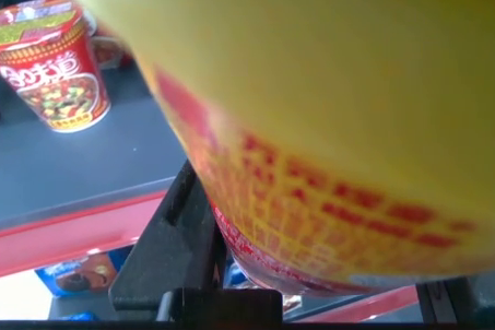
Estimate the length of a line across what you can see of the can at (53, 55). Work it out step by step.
True size: about 8.5 cm
Edge pixels: (16, 92), (86, 23)
Apparent size = sqrt((86 - 16)^2 + (92 - 23)^2) = 98 px
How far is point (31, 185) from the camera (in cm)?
31.2
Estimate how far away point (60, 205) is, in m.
0.291
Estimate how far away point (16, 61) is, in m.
0.287
